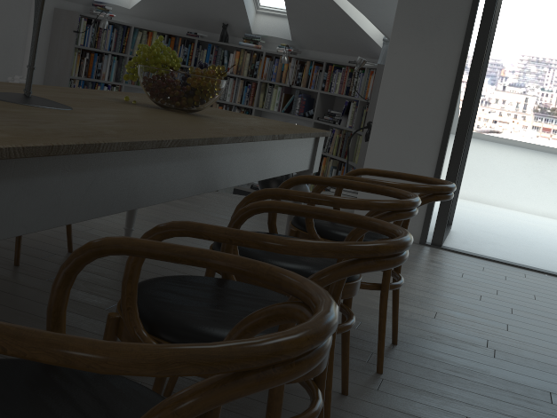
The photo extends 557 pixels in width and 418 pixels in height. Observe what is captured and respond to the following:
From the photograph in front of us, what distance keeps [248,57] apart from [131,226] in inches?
270

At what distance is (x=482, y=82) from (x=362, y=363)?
4225 millimetres

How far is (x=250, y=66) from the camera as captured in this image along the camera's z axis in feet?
34.8

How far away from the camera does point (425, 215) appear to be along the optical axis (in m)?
5.87

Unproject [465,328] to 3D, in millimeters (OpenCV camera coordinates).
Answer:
(888, 570, 3814)

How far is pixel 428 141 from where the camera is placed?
5.82m

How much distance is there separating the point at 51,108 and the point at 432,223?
535 cm

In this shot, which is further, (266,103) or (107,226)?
(266,103)

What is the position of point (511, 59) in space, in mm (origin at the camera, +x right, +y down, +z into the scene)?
(6393, -4135, 21819)

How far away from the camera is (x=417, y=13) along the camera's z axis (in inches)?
226

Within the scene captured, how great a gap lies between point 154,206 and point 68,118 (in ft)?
11.1

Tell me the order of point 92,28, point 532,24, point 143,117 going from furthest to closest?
point 532,24 → point 92,28 → point 143,117

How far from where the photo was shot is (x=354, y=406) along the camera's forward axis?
2598 millimetres

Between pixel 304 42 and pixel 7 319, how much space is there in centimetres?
827

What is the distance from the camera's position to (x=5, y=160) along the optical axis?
1.39 meters

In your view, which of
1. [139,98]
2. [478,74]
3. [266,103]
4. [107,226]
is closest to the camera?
[139,98]

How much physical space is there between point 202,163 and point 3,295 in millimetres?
1144

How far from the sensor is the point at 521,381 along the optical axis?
3202mm

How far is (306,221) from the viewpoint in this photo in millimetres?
2922

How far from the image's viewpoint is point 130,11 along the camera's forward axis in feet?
33.7

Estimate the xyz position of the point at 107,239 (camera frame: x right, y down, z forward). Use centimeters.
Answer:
(-28, 5, 127)

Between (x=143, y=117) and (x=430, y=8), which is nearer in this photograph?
(x=143, y=117)

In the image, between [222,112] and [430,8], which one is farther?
[430,8]
